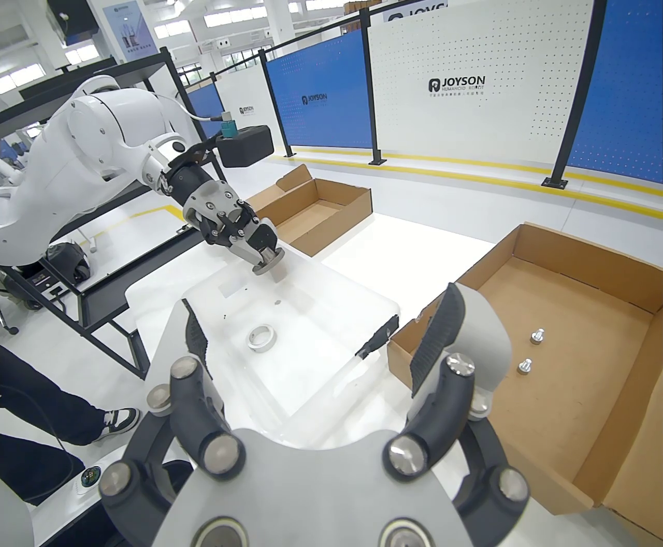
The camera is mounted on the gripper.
point 385,188 or the open cardboard box seen at 584,258 farther away:
point 385,188
the open cardboard box seen at 584,258 ↔ point 321,81 distance:
2828 millimetres
point 385,188 → point 405,346 length:
2065 millimetres
Distance (point 438,415, point 176,285):
662 millimetres
Distance (point 305,342, point 571,512):
334 millimetres
point 438,415 distance from viewpoint:
64 millimetres
